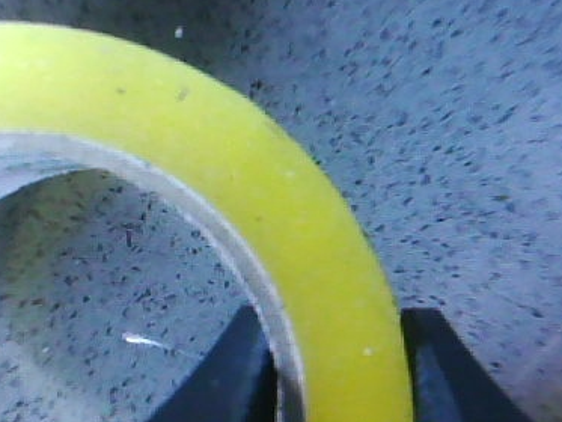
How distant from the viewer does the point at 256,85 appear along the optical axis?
19.7 centimetres

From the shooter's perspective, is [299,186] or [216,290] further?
[216,290]

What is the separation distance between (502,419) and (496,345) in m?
0.122

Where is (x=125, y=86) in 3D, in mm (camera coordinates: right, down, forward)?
(-19, -15, 93)

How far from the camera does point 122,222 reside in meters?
0.196

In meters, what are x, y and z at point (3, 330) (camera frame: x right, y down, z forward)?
(-0.070, 0.030, 0.199)

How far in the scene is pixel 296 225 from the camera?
93mm

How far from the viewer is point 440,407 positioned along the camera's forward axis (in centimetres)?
8.4

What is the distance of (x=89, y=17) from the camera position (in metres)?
0.195

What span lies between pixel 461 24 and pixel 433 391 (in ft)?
0.432

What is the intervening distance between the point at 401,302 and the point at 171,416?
0.121 metres

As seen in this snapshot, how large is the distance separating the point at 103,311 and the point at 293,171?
11.7 centimetres

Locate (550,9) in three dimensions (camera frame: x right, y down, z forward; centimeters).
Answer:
(7.3, -5.5, 19.6)

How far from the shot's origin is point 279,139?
0.095 meters

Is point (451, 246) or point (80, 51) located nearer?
point (80, 51)

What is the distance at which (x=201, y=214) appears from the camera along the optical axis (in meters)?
0.093

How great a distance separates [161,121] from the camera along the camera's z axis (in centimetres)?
9.2

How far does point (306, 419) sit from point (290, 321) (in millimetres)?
12

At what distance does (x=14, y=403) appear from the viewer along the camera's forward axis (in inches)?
7.87
